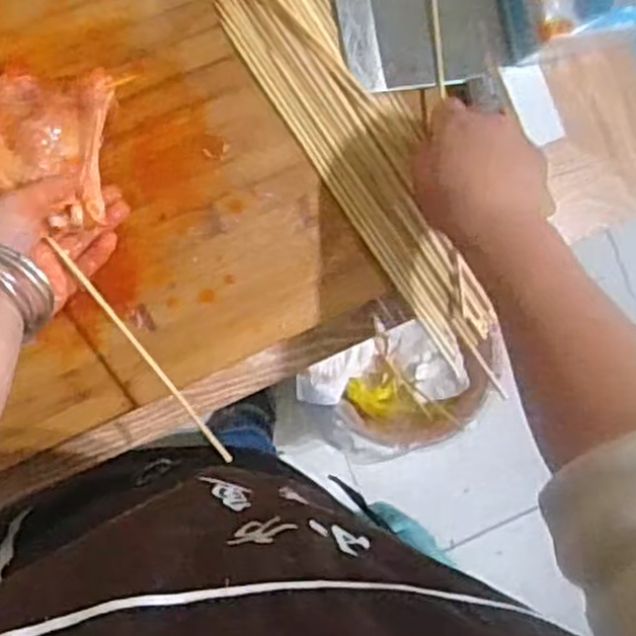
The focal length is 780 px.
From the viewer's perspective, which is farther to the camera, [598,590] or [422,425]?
[422,425]

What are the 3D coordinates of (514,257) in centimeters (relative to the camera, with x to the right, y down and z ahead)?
(10.6, -3.3, 44.2)

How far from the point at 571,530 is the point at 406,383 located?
0.759m

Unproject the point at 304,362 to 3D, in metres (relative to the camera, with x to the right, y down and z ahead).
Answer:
(-0.012, 0.032, 0.580)

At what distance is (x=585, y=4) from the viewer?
56.8cm

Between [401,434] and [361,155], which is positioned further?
[401,434]

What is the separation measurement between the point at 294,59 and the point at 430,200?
0.486ft

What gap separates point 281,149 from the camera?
1.765 ft

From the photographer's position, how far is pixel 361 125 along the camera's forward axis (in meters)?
0.545

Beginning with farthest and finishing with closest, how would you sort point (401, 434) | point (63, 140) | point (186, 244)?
point (401, 434)
point (186, 244)
point (63, 140)

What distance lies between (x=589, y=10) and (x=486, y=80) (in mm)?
84

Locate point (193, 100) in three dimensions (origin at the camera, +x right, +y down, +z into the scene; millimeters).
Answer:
(-85, -148, 523)

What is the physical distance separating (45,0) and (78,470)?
321mm

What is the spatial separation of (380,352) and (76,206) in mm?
736

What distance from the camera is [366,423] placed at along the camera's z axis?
1.110 meters

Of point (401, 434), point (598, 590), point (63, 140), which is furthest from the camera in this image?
point (401, 434)

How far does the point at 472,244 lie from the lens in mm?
457

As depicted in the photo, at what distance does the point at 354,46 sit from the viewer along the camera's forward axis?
55.3 cm

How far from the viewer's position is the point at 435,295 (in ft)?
1.842

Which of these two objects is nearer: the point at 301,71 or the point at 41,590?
the point at 41,590

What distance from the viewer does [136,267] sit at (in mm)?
516

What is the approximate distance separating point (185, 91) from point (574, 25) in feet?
0.912

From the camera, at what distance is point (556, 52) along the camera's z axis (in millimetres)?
626
